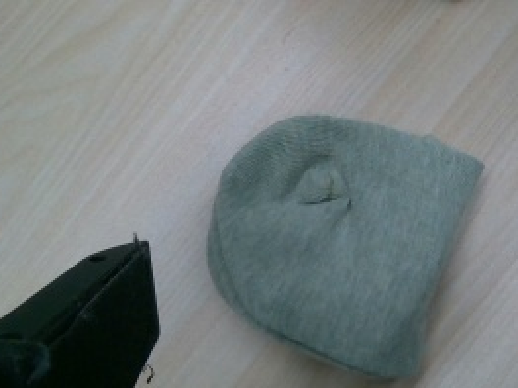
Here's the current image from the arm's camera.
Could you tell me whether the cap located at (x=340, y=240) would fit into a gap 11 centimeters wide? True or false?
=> true
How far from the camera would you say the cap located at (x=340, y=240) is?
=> The camera is 0.143 meters from the cap located at (x=340, y=240).
